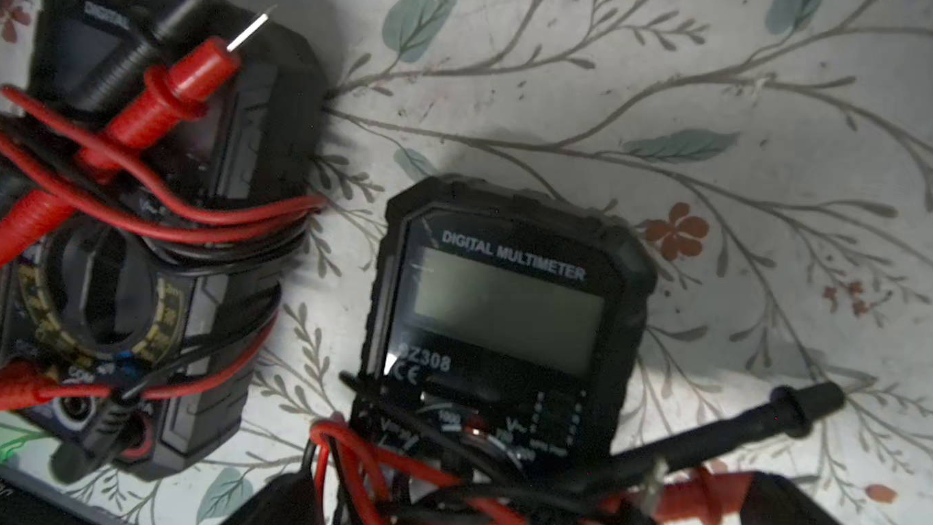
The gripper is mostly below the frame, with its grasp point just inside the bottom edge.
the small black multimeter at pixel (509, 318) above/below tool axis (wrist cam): Up: 2 centimetres
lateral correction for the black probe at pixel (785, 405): Right
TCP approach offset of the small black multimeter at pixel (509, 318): 3 centimetres
